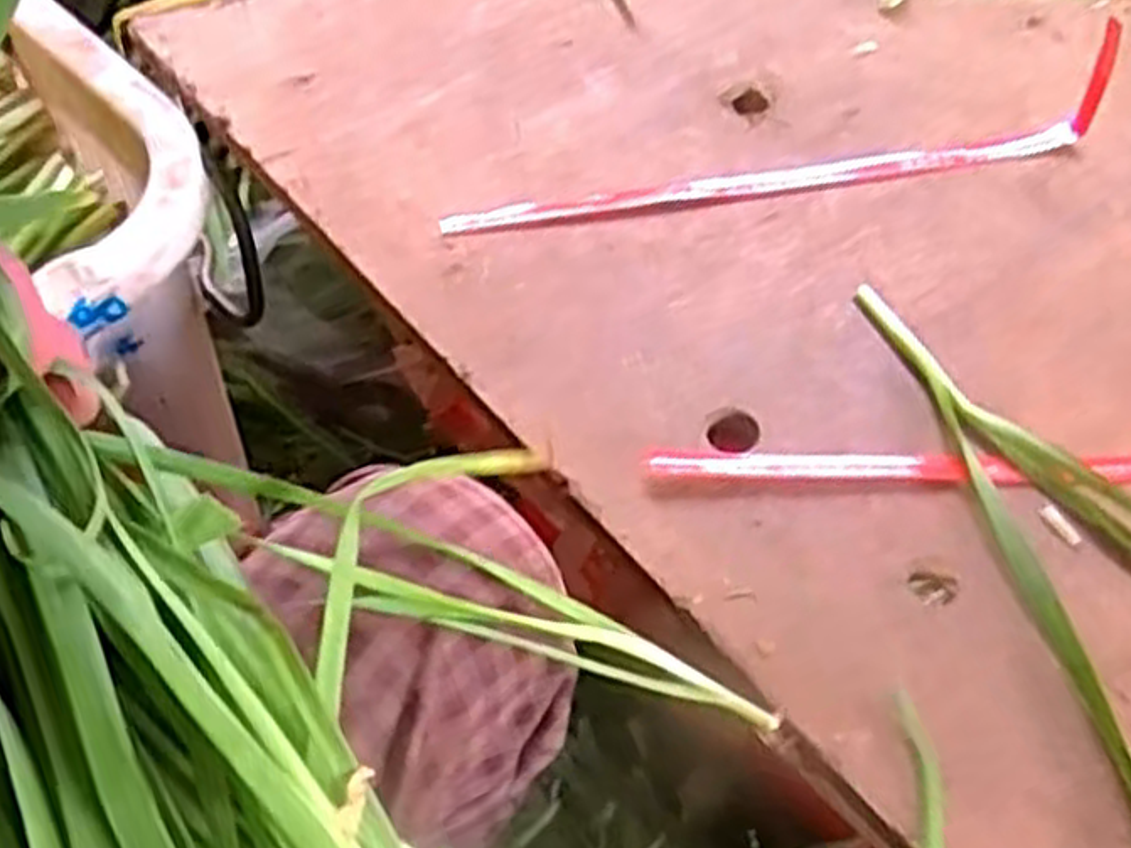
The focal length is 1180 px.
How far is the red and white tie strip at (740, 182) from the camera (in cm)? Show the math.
Edge pixels: (443, 236), (1121, 32)
Actual size ~ 30.4 cm
Size in pixels = sqrt((1121 - 443)**2 + (236 - 32)**2) = 708 px
Depth = focal length * actual size / size in pixels = 1180 * 30.4 / 708 = 50.7 cm
